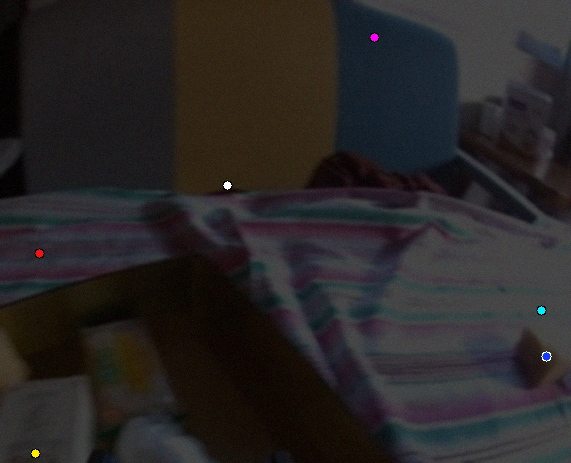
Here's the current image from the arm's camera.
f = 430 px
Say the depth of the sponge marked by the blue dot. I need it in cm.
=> 34.2 cm.
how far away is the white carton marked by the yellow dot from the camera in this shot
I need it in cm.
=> 15.7 cm.
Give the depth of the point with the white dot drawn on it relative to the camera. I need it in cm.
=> 101.7 cm.
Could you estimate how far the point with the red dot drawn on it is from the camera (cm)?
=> 40.4 cm.
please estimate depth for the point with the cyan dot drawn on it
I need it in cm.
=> 47.1 cm.
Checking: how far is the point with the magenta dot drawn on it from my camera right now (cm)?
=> 101.1 cm.
